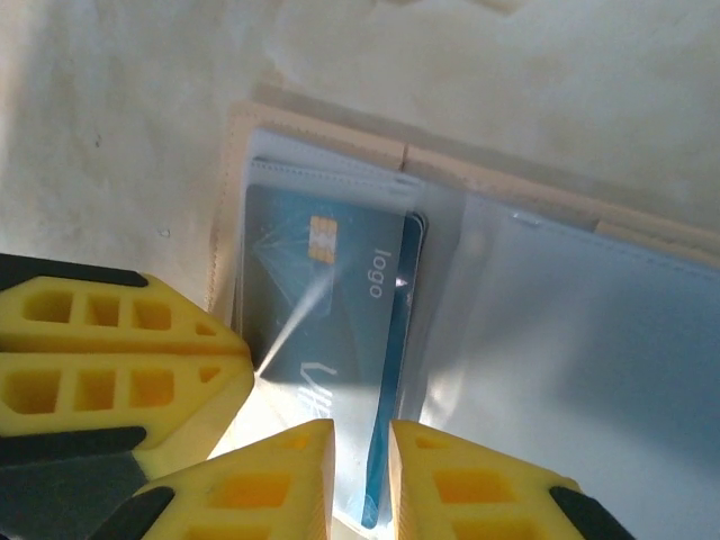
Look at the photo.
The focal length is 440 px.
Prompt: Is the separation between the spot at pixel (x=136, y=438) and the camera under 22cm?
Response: yes

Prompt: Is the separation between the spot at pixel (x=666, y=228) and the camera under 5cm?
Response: no

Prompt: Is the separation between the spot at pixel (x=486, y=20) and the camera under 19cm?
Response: yes

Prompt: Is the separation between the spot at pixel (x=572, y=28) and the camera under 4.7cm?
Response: no

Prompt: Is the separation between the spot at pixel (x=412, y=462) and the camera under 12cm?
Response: yes

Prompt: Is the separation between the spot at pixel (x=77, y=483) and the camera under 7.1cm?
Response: no

